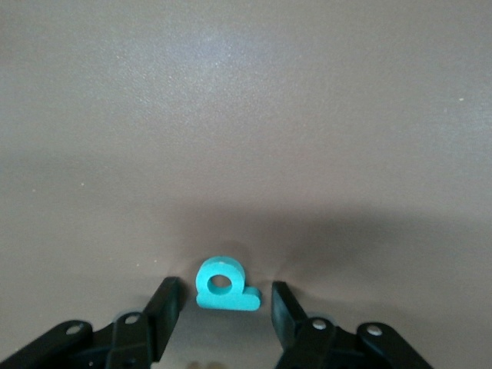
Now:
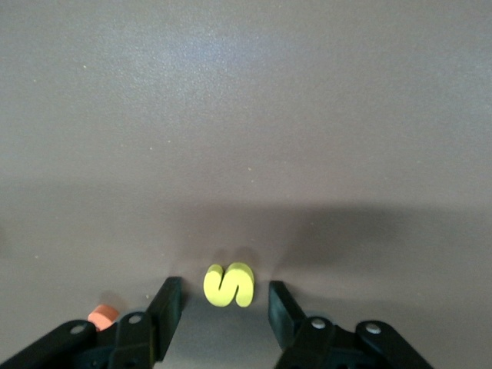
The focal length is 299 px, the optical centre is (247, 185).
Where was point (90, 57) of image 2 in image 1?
[88, 173]
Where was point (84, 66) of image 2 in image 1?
[82, 181]
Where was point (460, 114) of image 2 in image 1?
[427, 268]
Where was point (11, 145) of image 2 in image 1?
[3, 244]
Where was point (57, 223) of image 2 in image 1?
[39, 320]
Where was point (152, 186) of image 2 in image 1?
[136, 297]
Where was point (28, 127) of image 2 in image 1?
[22, 229]
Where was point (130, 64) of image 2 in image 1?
[125, 186]
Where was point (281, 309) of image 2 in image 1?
on the gripper
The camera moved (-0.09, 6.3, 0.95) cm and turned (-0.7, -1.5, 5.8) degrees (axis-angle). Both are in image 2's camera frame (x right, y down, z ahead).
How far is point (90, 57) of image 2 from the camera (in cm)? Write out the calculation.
Same point in image 1: (88, 173)
Lens distortion: small
With the camera's turn undone = (88, 173) rotated by (0.7, 1.5, -5.8) degrees = (97, 185)
Shift in y = 185 - 57 = 128 px
Pixels from centre = 185 - 185 = 0 px
Depth = (focal length * move down - pixels from centre * move ahead) / shift = (299 * 6.3 - 0 * 0.95) / 128 = (1883.7 - 0) / 128 = 1883.7 / 128 = 14.7 cm
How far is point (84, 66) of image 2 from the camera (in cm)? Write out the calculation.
Same point in image 1: (82, 181)
Lens distortion: small
With the camera's turn undone = (82, 181) rotated by (0.7, 1.5, -5.8) degrees = (92, 194)
Shift in y = 194 - 66 = 128 px
Pixels from centre = 194 - 185 = 9 px
Depth = (focal length * move down - pixels from centre * move ahead) / shift = (299 * 6.3 - 9 * 0.95) / 128 = (1883.7 - 8.55) / 128 = 1875.15 / 128 = 14.6 cm
